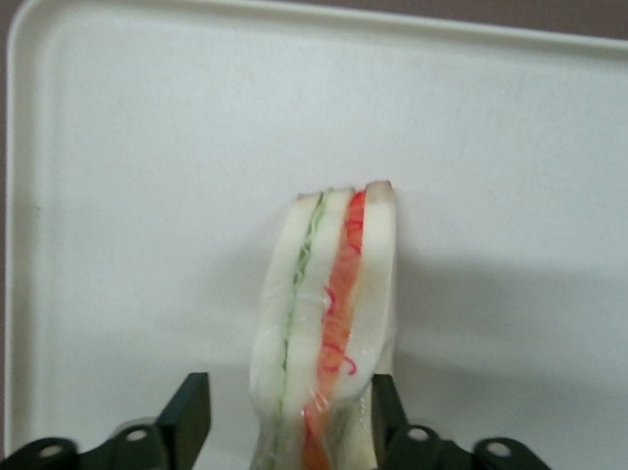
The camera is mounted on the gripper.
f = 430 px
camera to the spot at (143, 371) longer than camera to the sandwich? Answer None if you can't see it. Yep.
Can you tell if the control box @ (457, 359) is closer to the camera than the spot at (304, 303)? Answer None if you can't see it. None
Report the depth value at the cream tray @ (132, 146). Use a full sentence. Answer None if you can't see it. The depth at the cream tray @ (132, 146) is 21.3 cm.
